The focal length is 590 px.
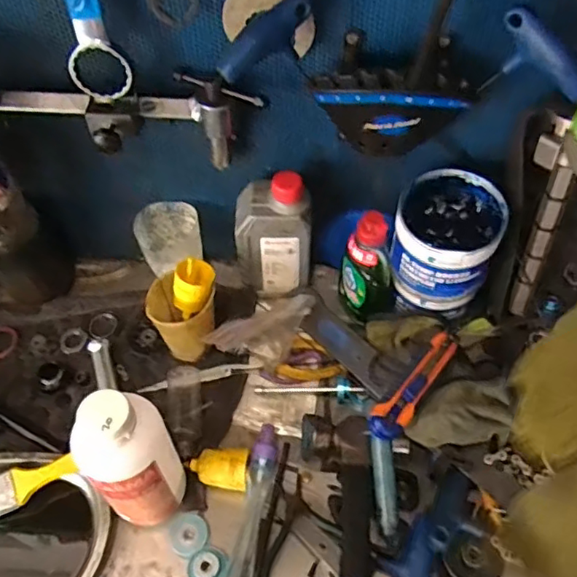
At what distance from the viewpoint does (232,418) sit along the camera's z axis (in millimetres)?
633

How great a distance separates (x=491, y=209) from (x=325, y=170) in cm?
17.8

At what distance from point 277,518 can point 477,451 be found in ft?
0.662

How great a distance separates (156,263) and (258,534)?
1.057ft

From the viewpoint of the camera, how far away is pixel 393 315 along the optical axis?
0.656 meters

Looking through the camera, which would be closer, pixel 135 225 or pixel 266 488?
pixel 266 488

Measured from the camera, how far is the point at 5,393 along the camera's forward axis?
65.7cm

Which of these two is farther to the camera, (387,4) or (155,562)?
(155,562)

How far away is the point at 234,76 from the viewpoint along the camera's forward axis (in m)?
0.465

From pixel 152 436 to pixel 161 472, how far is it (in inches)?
1.89

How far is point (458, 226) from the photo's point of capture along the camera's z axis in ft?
1.990

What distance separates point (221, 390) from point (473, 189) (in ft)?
1.109

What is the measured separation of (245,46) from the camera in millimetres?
446

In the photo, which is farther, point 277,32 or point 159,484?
point 159,484

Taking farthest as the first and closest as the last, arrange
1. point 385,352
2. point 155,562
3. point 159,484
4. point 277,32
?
point 385,352 → point 155,562 → point 159,484 → point 277,32

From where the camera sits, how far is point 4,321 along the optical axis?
2.284 ft

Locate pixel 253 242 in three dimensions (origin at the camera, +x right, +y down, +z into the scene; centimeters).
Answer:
(-3.8, -4.9, 62.5)

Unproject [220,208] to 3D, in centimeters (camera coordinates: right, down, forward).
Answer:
(-8.2, -9.6, 70.4)

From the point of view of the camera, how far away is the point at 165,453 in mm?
491

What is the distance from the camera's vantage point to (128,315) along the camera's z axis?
0.684 metres

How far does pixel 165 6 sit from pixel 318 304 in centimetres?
34.4

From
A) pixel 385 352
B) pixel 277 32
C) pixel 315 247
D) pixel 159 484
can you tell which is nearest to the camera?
pixel 277 32

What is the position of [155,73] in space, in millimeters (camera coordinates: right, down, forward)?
(-120, -194, 529)
